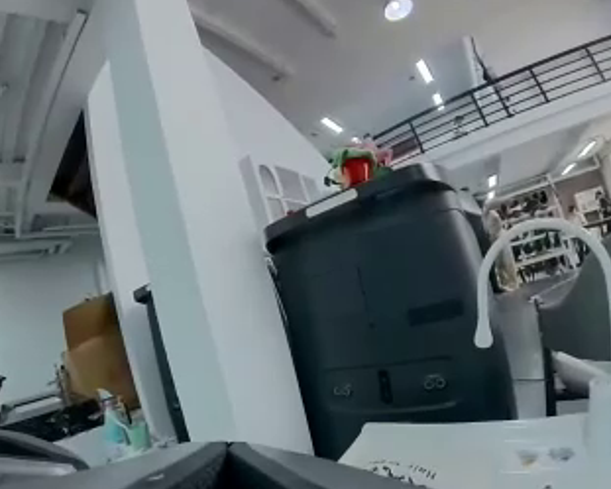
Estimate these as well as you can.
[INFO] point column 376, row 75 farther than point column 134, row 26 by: 505 cm
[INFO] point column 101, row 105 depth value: 153 cm
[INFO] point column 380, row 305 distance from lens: 71 cm
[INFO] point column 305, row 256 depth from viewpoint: 81 cm
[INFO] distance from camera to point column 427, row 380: 65 cm
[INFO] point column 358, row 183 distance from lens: 72 cm
